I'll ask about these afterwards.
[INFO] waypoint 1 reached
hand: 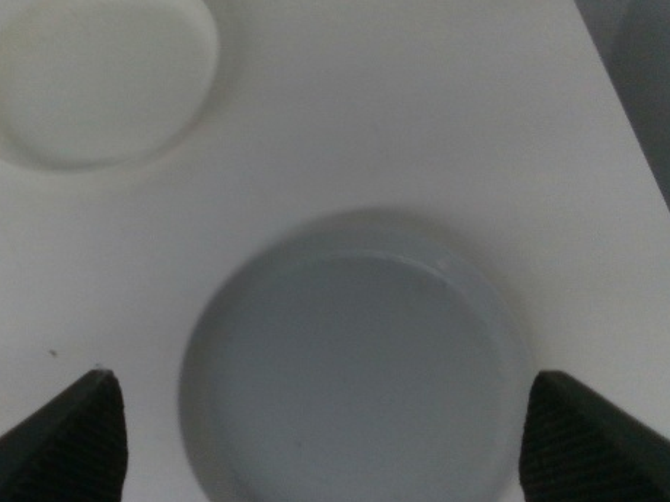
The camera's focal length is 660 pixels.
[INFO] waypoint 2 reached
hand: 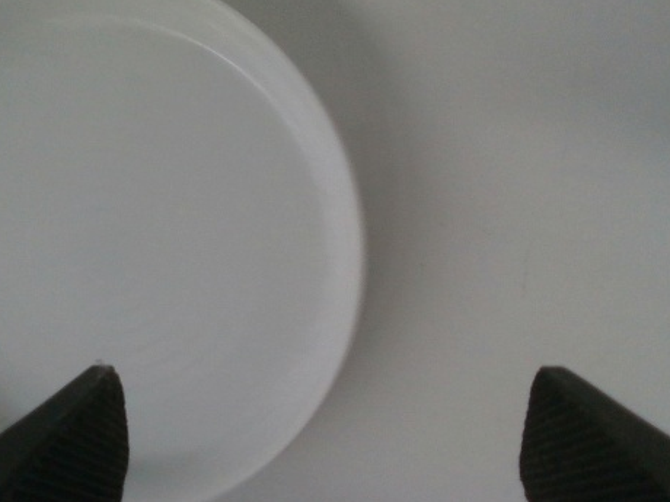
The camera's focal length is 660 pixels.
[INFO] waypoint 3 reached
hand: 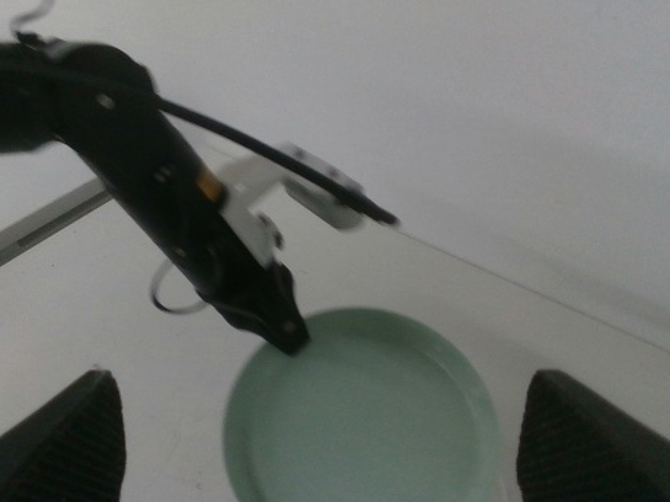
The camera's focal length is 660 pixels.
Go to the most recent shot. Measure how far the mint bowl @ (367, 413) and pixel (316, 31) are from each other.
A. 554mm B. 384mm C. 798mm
B. 384mm
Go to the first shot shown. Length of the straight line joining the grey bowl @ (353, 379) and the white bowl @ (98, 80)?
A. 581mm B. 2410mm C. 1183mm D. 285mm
D. 285mm
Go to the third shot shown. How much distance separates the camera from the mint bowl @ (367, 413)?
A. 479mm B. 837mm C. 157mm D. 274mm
A. 479mm
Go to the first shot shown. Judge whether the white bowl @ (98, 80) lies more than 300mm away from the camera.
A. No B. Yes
B. Yes
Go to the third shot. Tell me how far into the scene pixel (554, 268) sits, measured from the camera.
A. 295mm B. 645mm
B. 645mm
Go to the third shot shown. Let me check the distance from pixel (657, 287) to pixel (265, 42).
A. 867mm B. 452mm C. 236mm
B. 452mm
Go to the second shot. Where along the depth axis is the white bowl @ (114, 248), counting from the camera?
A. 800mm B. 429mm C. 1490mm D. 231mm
D. 231mm
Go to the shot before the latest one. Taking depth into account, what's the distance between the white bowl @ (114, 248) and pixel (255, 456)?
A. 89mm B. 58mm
A. 89mm
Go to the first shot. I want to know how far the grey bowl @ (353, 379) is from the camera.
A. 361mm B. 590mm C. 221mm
A. 361mm
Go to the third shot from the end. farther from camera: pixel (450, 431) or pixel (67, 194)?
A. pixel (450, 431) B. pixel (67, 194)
B. pixel (67, 194)
